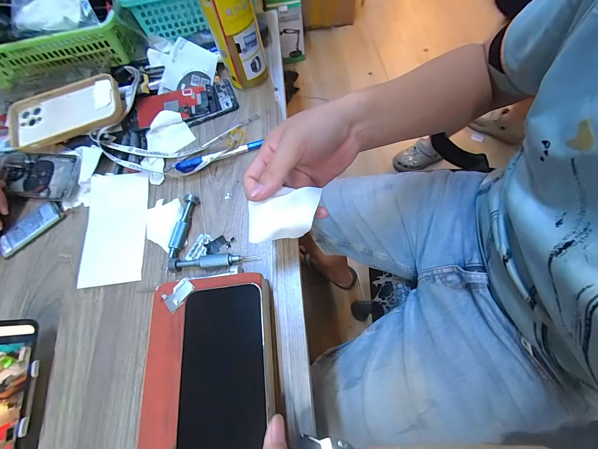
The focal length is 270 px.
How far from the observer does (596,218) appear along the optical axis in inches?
8.94

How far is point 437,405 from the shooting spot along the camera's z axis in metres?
0.364

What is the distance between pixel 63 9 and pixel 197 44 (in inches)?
8.48

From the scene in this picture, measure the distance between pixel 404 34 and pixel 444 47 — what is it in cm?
24.4

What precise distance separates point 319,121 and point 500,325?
35.6 cm

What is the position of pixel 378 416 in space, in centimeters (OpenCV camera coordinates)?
(11.1, 27.0, 38.6)

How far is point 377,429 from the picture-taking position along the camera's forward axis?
0.386m

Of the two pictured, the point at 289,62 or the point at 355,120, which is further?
the point at 289,62

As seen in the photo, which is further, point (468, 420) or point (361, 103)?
point (468, 420)

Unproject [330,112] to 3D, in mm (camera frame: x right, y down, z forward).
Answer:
(31, -112, 273)

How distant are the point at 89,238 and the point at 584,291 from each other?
1.691 feet

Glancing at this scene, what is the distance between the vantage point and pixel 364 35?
1570 millimetres

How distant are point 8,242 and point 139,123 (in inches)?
9.27

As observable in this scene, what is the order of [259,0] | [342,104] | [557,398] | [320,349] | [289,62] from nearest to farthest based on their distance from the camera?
[342,104], [557,398], [320,349], [259,0], [289,62]

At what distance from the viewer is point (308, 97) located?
1.403m

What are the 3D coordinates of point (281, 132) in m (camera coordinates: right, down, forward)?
(-0.018, -0.093, 0.277)

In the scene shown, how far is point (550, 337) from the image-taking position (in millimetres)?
300

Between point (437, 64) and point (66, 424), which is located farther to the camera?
point (437, 64)

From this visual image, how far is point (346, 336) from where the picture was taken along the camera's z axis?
94.6 centimetres

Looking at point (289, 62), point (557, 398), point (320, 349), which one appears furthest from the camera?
point (289, 62)

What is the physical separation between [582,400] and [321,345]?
66.5 centimetres

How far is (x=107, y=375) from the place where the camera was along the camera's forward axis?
0.976ft

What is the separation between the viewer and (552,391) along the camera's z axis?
346 millimetres
